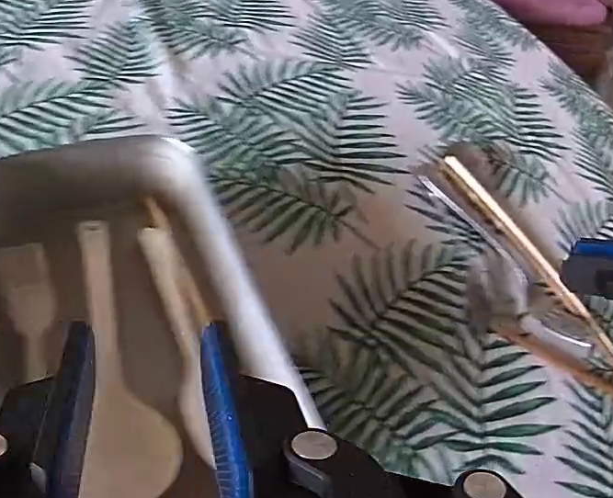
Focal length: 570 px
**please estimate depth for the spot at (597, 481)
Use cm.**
29.2 cm

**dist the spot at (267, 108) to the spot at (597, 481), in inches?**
14.0 in

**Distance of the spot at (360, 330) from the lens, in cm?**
32.1 cm

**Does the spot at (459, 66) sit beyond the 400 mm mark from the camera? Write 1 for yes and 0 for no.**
1

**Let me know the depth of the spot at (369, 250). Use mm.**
362 mm

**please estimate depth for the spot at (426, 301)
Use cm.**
34.6 cm

